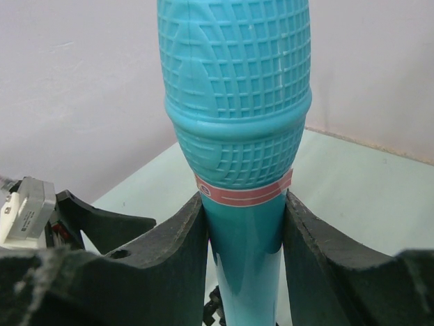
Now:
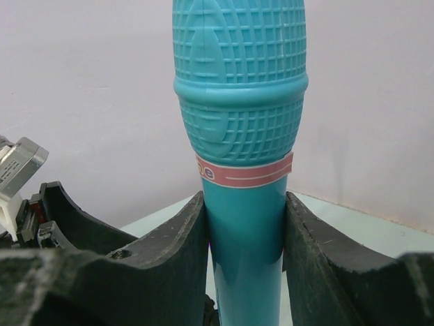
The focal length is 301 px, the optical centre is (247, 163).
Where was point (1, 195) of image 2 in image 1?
[28, 239]
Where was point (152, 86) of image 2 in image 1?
[119, 29]
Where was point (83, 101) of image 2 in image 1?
[50, 63]
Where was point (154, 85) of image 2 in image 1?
[120, 28]
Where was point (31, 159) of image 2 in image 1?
[44, 203]
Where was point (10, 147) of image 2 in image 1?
[19, 193]
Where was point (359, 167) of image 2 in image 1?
[343, 97]
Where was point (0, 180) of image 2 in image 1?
[23, 229]
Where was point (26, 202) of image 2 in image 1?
[48, 226]
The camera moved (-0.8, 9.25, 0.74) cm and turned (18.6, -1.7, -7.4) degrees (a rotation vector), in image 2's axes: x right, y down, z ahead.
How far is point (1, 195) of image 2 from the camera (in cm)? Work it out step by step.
In image 1: (28, 239)
Lens distortion: small
With the camera's turn undone = (28, 239) rotated by (-18.6, 1.7, 7.4) degrees = (-1, 319)
Parallax in y = 319 - 195 = 124 px
Pixels from centre = 319 - 163 = 156 px
Depth = (focal length * move down - pixels from centre * move ahead) / parallax = (301 * 9.25 - 156 * 0.74) / 124 = (2784.25 - 115.44) / 124 = 2668.81 / 124 = 21.5 cm
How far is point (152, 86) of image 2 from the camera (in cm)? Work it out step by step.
In image 1: (119, 29)
Lens distortion: small
With the camera's turn undone = (119, 29) rotated by (-18.6, 1.7, 7.4) degrees = (151, 122)
Parallax in y = 122 - 86 = 36 px
Pixels from centre = 122 - 163 = -41 px
Depth = (focal length * move down - pixels from centre * move ahead) / parallax = (301 * 9.25 - (-41) * 0.74) / 36 = (2784.25 - (-30.34)) / 36 = 2814.59 / 36 = 78.2 cm
